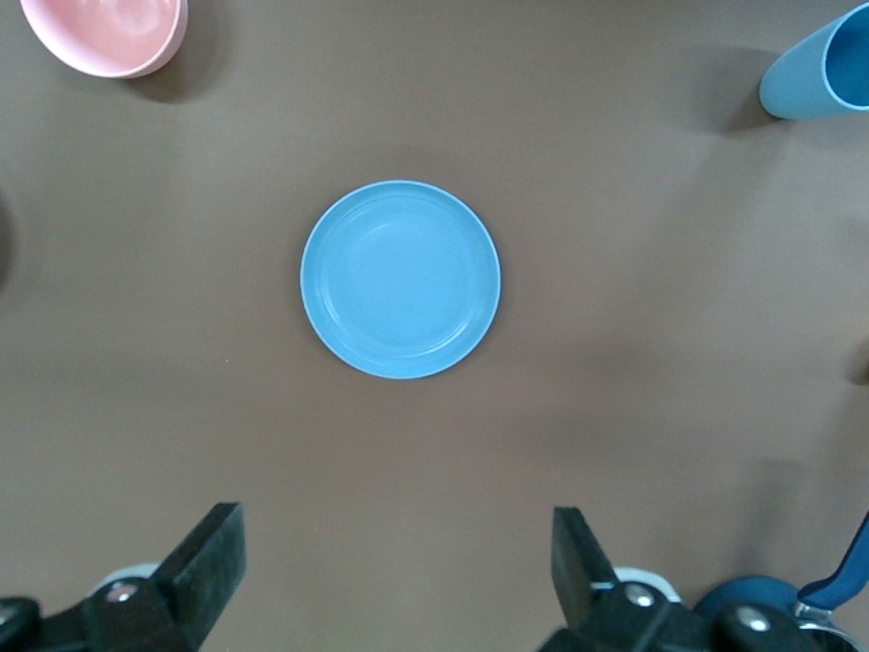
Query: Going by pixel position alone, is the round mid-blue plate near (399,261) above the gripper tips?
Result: yes
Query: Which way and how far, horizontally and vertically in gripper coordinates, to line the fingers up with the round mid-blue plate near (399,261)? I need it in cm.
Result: left: 2.4 / up: 8.4
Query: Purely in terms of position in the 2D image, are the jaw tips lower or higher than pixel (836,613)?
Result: higher
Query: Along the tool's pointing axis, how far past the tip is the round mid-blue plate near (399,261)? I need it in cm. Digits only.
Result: 38.6
